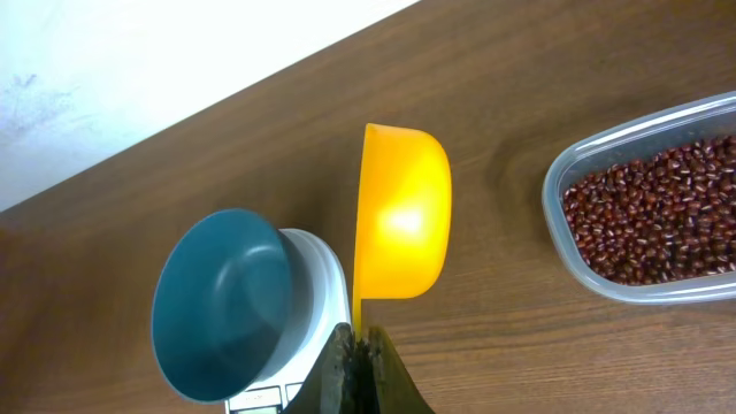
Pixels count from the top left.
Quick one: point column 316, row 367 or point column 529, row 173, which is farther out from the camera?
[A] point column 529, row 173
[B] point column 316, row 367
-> [A] point column 529, row 173
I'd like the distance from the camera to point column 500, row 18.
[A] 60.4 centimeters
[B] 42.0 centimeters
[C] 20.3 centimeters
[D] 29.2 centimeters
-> [B] 42.0 centimeters
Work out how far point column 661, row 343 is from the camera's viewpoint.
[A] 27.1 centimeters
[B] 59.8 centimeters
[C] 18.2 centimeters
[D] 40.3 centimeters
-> [A] 27.1 centimeters
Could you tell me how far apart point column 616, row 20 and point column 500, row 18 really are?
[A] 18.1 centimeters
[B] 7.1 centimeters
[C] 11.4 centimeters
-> [C] 11.4 centimeters
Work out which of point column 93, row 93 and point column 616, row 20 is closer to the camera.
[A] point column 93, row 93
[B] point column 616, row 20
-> [B] point column 616, row 20
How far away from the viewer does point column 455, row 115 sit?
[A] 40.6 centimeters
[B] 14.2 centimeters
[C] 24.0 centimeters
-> [A] 40.6 centimeters
